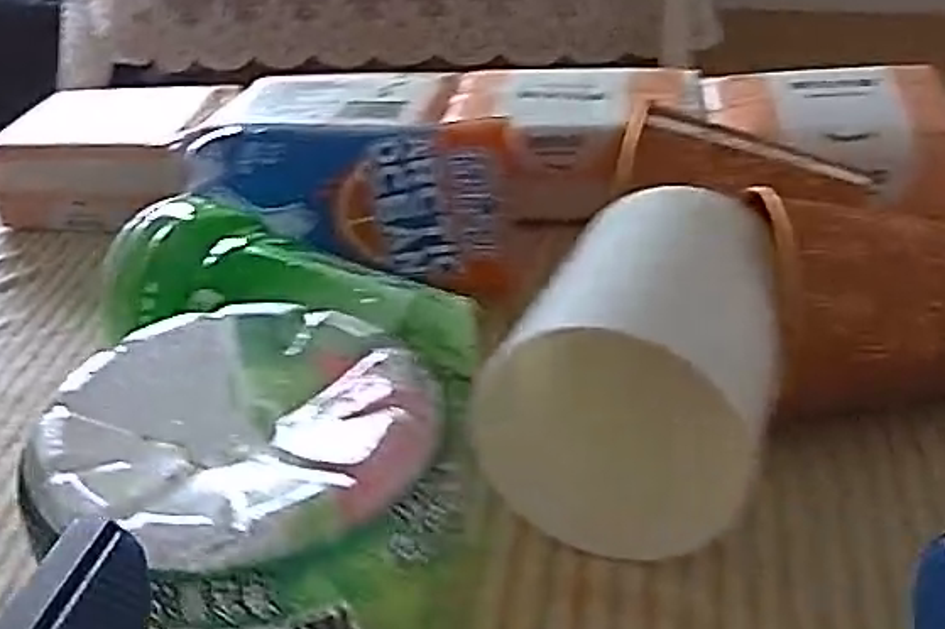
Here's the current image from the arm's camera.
Input: Is a finger opening of 4 centimetres wide enough for the white paper cup near x=621, y=411? True or false?
Output: False
Input: Starting at the orange paper cup near x=893, y=303 in the picture, would you move down or up to reach the white paper cup near x=621, y=411?
Output: Down
Input: The white paper cup near x=621, y=411 stays where it is. Does the orange paper cup near x=893, y=303 need to be moved left or right to reach it?
Output: Left
